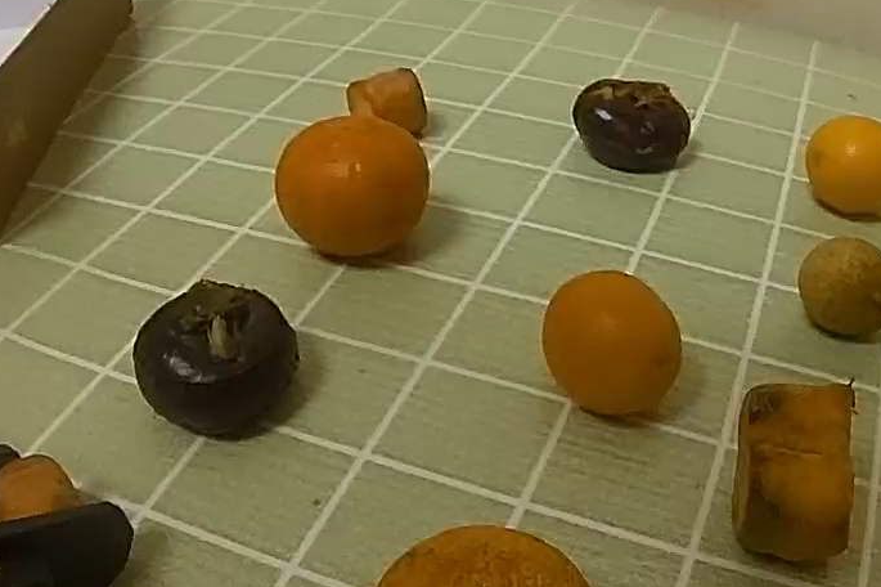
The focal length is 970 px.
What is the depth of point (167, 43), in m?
0.399
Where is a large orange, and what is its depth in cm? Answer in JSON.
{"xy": [353, 179], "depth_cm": 25.2}
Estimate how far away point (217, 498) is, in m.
0.207
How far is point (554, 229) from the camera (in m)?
0.288
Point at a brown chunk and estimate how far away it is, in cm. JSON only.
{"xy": [795, 482], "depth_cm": 17.8}
